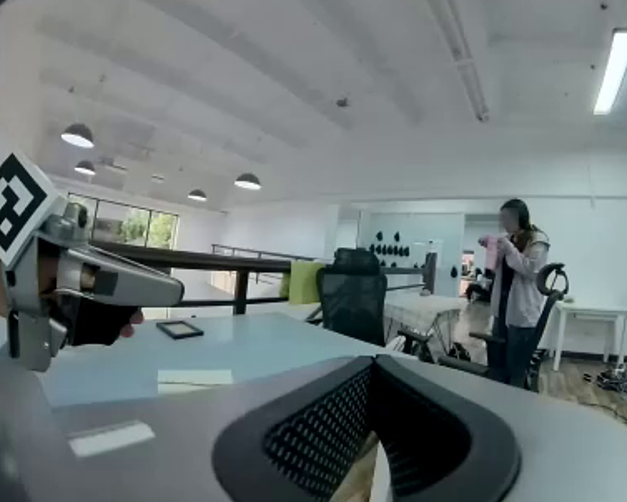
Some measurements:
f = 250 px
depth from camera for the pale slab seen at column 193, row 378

0.57 m

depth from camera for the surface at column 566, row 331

1.95 m

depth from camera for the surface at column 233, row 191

6.87 m

